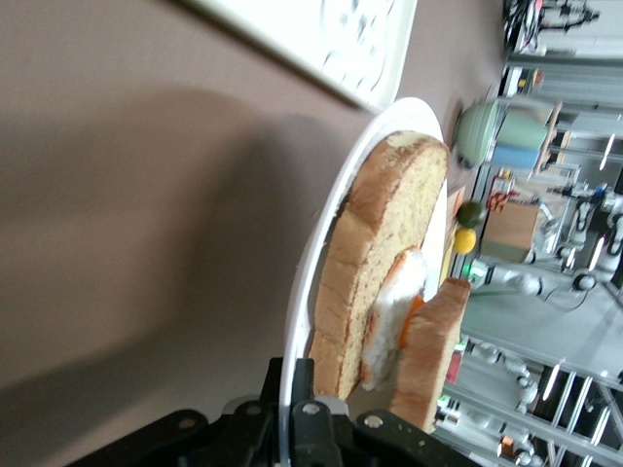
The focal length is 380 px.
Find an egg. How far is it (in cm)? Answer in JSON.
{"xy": [394, 311], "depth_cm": 19.0}
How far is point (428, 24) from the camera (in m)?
0.396
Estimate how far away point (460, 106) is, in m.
0.698
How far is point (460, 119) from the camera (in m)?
0.722
